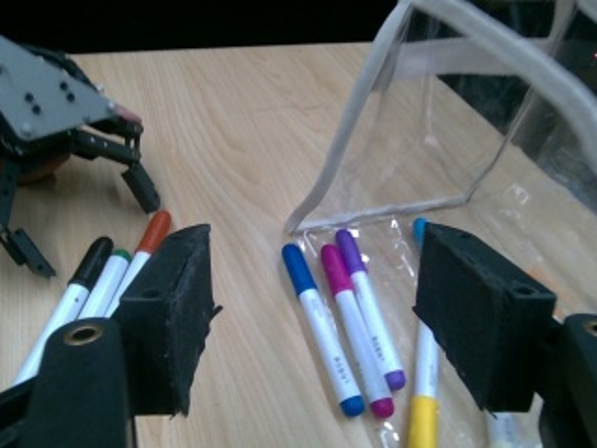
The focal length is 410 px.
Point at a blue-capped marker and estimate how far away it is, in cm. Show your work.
Location: (318, 314)
Opposite edges: (290, 245), (357, 416)
Apparent size = √((357 - 290)² + (416 - 245)²) = 184 px
Physical size ≈ 13.1 cm
Depth = focal length · physical size / apparent size = 410 · 13.1 / 184 = 29.2 cm
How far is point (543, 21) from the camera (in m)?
0.282
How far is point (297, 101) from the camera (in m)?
0.499
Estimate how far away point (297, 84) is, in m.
0.524
